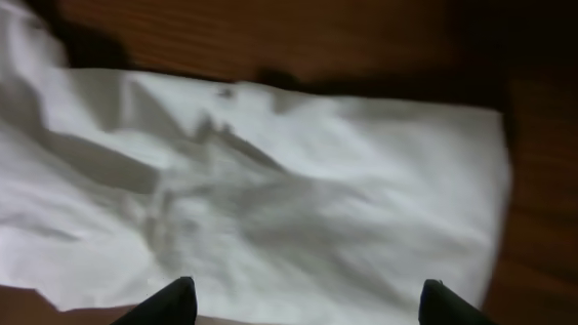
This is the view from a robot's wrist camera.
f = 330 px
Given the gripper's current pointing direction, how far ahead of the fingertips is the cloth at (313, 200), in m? Approx. 0.107 m.
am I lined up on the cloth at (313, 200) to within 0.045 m Yes.
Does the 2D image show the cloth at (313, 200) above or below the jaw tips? Above.
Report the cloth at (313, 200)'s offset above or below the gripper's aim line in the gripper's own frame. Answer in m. Down 0.022 m.
